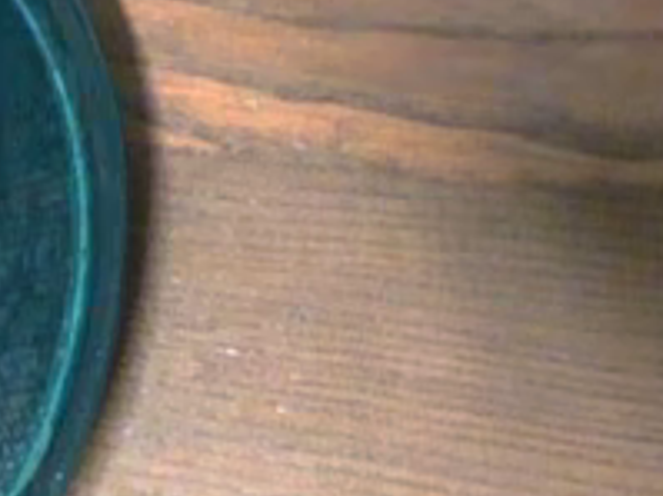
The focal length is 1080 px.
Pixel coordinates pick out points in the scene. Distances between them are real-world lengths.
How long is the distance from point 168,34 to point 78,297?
9.4 centimetres

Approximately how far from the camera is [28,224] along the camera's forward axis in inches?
13.09

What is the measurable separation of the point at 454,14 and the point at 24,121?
0.459 feet

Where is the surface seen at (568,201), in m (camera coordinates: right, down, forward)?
(0.066, -0.014, 0.345)

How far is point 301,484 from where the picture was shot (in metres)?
0.32

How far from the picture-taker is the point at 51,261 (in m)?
0.33

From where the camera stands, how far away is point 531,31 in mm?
358

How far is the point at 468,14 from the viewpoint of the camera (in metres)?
0.36

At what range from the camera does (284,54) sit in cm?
35.5

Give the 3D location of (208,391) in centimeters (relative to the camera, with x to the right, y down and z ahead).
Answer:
(-3.8, 4.3, 32.7)

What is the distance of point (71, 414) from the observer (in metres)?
0.31

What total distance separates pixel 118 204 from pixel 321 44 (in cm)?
8.4

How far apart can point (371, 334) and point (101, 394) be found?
3.23 inches

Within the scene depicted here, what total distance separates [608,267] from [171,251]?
0.13 m

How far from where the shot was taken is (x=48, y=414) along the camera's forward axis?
31.6 centimetres

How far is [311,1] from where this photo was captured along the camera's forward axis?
360 mm

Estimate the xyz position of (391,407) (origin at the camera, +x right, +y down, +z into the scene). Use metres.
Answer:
(0.016, 0.047, 0.328)

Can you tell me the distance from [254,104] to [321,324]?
7.4cm
